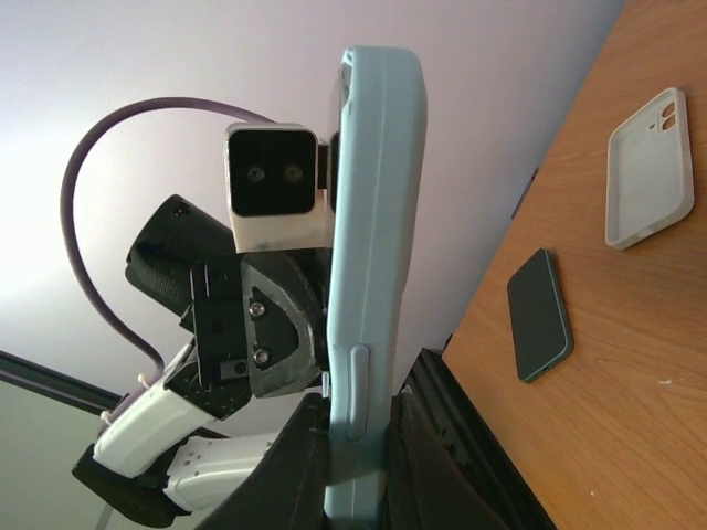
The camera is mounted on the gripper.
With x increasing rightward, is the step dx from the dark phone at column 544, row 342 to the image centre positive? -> no
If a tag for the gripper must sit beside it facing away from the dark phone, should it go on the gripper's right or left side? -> left
